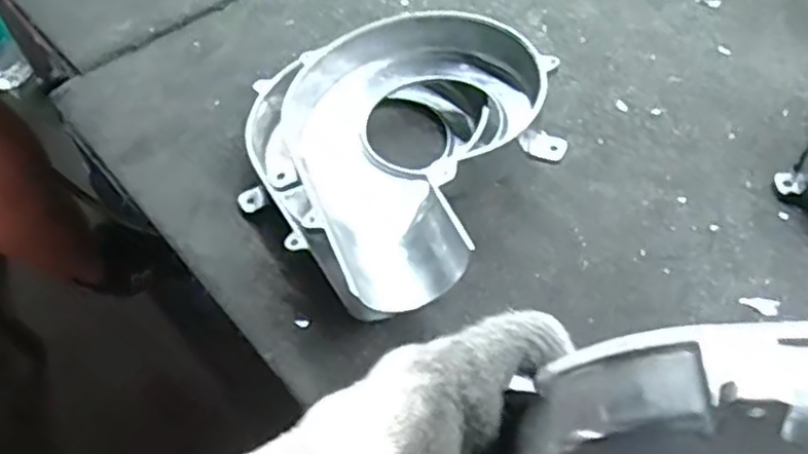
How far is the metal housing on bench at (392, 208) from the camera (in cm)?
43.5
